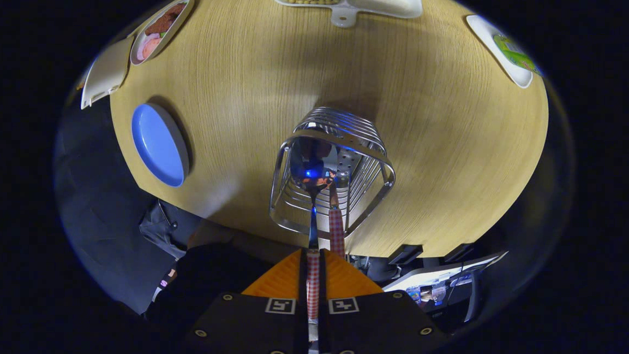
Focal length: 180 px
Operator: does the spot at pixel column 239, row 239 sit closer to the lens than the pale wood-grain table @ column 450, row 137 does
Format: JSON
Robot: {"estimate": false}
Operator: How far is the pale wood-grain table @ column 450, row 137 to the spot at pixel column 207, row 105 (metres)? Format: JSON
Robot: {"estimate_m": 0.320}
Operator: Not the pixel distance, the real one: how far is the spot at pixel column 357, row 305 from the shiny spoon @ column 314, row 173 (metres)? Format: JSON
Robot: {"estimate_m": 0.120}
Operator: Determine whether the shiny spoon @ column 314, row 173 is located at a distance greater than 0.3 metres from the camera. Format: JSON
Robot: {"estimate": false}
